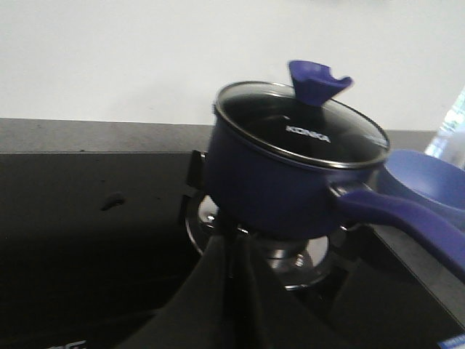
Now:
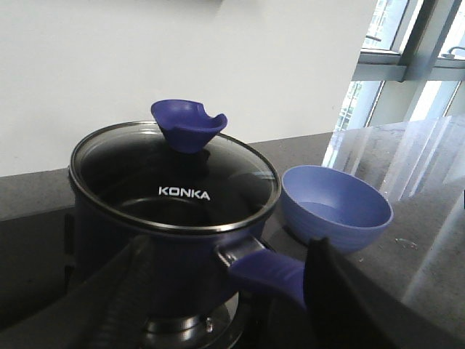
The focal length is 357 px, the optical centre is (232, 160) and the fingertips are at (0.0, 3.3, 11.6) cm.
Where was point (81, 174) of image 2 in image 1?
[225, 109]
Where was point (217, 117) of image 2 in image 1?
[343, 80]
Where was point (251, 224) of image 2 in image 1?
[361, 168]
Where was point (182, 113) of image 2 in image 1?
[311, 72]
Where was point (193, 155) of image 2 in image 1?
[317, 108]
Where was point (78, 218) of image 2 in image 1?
[214, 145]
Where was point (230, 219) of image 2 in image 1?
[344, 160]
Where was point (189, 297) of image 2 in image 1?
[295, 221]
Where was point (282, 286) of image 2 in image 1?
[393, 210]
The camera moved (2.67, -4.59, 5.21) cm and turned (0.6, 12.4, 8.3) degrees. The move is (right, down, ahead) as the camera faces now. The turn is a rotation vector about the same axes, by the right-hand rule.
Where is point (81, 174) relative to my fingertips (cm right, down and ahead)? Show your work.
Same point in image 1: (225, 109)
Lens distortion: small
Without the rotation = (225, 109) rotated by (-0.6, -12.4, -8.3) degrees = (139, 119)
Disparity in x = 139 - 81 = 58 px
Pixels from centre = 139 - 232 = -93 px
Depth = (focal length * move right - pixels from centre * move ahead) / disparity = (357 * 2.67 - (-93) * 5.21) / 58 = (953.19 - (-484.53)) / 58 = 1437.72 / 58 = 24.8 cm
Right of the camera = (x - centre x) * depth / focal length = (81 - 232) * 24.8 / 357 = -10.5 cm
Down from the camera = (y - centre y) * depth / focal length = (174 - 160) * 24.8 / 357 = 1.0 cm
From the fingertips = (right, down, depth) - fingertips = (-10.5, 1.0, 24.8) - (0.0, 3.3, 11.6) = (-10.5, -2.3, 13.2) cm
Between the fingers? no
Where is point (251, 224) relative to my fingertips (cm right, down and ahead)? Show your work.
Same point in image 1: (361, 168)
Lens distortion: small
Without the rotation = (361, 168) rotated by (-0.6, -12.4, -8.3) degrees = (279, 159)
Disparity in y = 159 - 224 = -65 px
Pixels from centre = 159 - 160 = -1 px
Depth = (focal length * move down - pixels from centre * move ahead) / disparity = (357 * (-4.59) - (-1) * 5.21) / (-65) = (-1638.63 - (-5.21)) / (-65) = -1633.42 / (-65) = 25.1 cm
Right of the camera = (x - centre x) * depth / focal length = (251 - 232) * 25.1 / 357 = 1.3 cm
Down from the camera = (y - centre y) * depth / focal length = (224 - 160) * 25.1 / 357 = 4.5 cm
From the fingertips = (right, down, depth) - fingertips = (1.3, 4.5, 25.1) - (0.0, 3.3, 11.6) = (1.3, 1.2, 13.5) cm
Between the fingers? no
